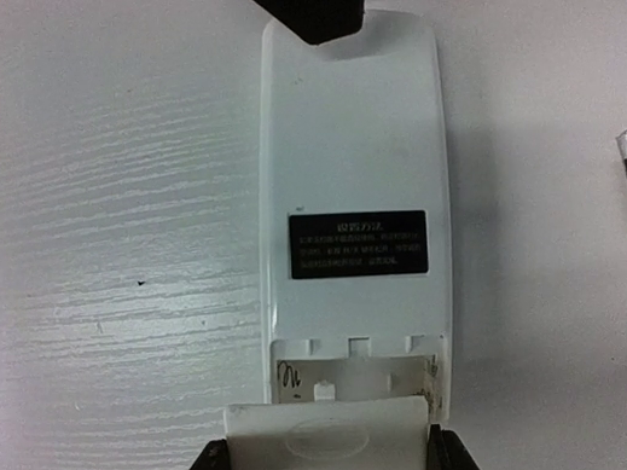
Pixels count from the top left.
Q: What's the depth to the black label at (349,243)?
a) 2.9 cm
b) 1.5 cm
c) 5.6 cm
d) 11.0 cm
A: d
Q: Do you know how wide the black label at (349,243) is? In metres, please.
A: 0.017 m
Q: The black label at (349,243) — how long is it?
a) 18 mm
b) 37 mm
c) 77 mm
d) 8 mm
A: b
